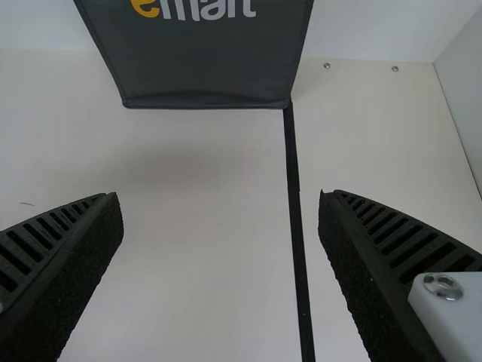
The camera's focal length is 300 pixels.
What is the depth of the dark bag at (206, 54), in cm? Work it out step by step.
Actual size ~ 28.8 cm
Opposite edges: (102, 54), (300, 54)
Apparent size = 300 - 102 = 198 px
Distance from the camera = focal length * actual size / apparent size = 300 * 28.8 / 198 = 43.6 cm
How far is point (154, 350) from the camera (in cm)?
37.1
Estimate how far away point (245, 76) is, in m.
0.464
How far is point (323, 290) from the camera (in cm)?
41.1
